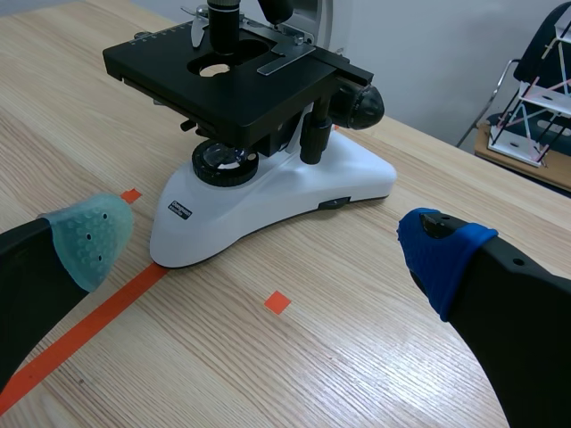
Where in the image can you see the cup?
not in this picture
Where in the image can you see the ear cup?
not in this picture
From where this photo was taken, how far away is the spot at 75,212? Report lengths in inches.
3.6 inches
Distance from camera: which is greater, the spot at 390,273 or the spot at 396,63?
the spot at 396,63
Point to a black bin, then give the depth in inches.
not visible
